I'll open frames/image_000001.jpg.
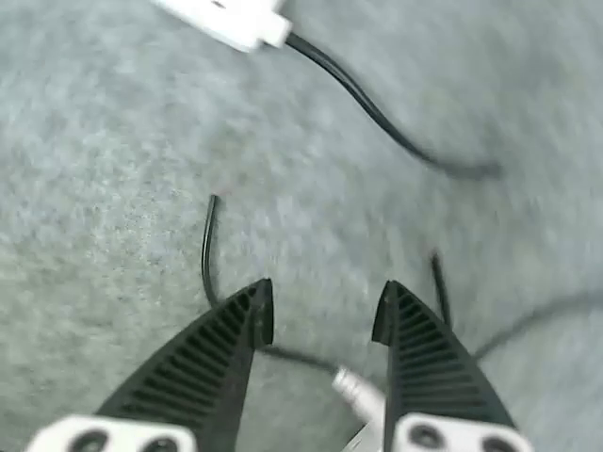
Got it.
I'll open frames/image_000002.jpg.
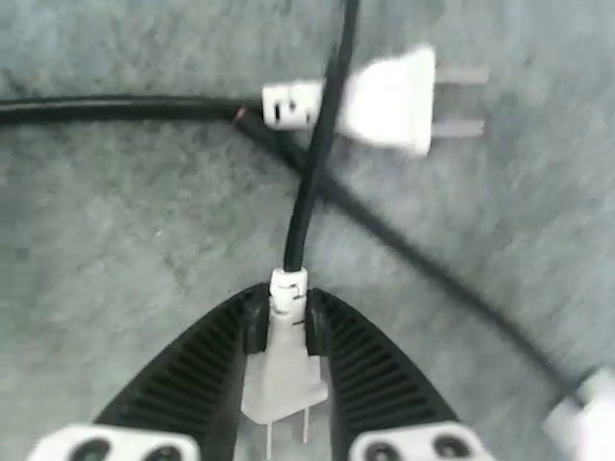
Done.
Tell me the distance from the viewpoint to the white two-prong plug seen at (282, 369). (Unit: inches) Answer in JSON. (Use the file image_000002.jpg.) {"value_in": 4.8}
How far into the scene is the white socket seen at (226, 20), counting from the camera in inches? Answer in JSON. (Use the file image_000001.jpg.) {"value_in": 6.5}
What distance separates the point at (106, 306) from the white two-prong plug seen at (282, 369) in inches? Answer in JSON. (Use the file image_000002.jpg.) {"value_in": 2.0}
